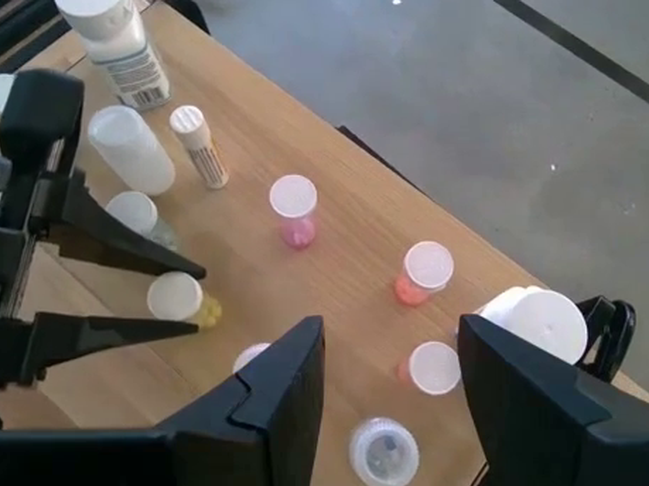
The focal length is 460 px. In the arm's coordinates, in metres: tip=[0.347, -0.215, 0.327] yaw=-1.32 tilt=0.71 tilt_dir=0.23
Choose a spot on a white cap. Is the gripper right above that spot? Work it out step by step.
White cap: pixel (382, 444)
Where the gripper would land: (366, 386)
Offset right in the picture ≈ 0.005 m
Offset up in the picture ≈ -0.031 m
Picture right, in the arm's axes = (cos(yaw), sin(yaw)) = (cos(-1.32), sin(-1.32)) = (0.248, -0.969)
Picture up, in the arm's axes = (-sin(yaw), cos(yaw)) = (0.969, 0.248)
Move = offset right × picture right + offset up × picture up = 0.005 × (0.248, -0.969) + (-0.031) × (0.969, 0.248) = (-0.029, -0.013) m
Target = tip + move = (0.347, -0.215) + (-0.029, -0.013) = (0.318, -0.228) m
Length of the move = √((-0.029)² + (-0.013)²) = 0.032 m
Lined up (within 0.02 m)? 0.032 ≥ 0.02, so no
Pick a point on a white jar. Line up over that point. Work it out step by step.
White jar: pixel (99, 26)
Where the gripper would land: (366, 386)
Offset right in the picture ≈ -0.159 m
Offset up in the picture ≈ 0.198 m
Picture right, in the arm's axes = (cos(yaw), sin(yaw)) = (cos(-1.32), sin(-1.32)) = (0.248, -0.969)
Picture up, in the arm's axes = (-sin(yaw), cos(yaw)) = (0.969, 0.248)
Move = offset right × picture right + offset up × picture up = -0.159 × (0.248, -0.969) + 0.198 × (0.969, 0.248) = (0.152, 0.203) m
Target = tip + move = (0.347, -0.215) + (0.152, 0.203) = (0.499, -0.012) m
Length of the move = √(0.152² + 0.203²) = 0.254 m
Lined up to begin with (within 0.02 m)? 0.254 ≥ 0.02, so no
